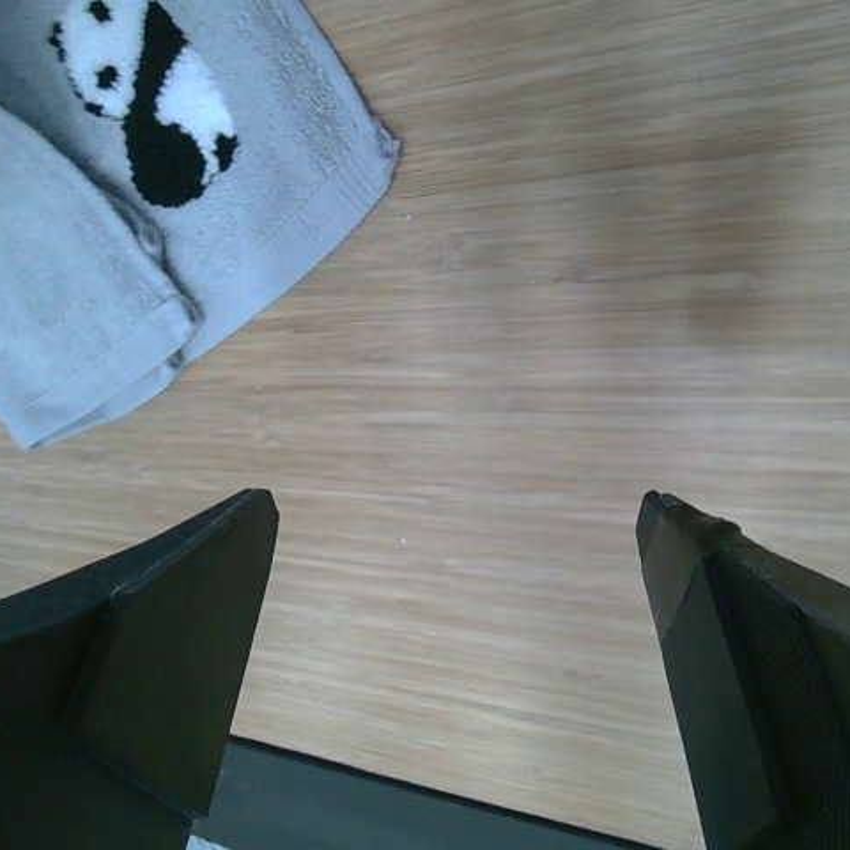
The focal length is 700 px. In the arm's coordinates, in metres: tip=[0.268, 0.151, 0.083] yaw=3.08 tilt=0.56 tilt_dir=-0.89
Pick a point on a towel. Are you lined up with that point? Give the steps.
Towel: pixel (218, 115)
Going straight down, the gripper lands at: (553, 383)
Error right in the image ≈ -0.109 m
Error up in the image ≈ 0.071 m
Image right, in the arm's axes = (cos(yaw), sin(yaw)) = (cos(3.08), sin(3.08)) = (-0.998, 0.062)
Image up, in the arm's axes = (-sin(yaw), cos(yaw)) = (-0.062, -0.998)
Move = error right × image right + error up × image up = -0.109 × (-0.998, 0.062) + 0.071 × (-0.062, -0.998) = (0.104, -0.078) m
New position = tip + move = (0.268, 0.151) + (0.104, -0.078) = (0.372, 0.073) m
Distance to move = √(0.104² + (-0.078)²) = 0.130 m
Lined up (within 0.02 m)? 0.130 ≥ 0.02, so no
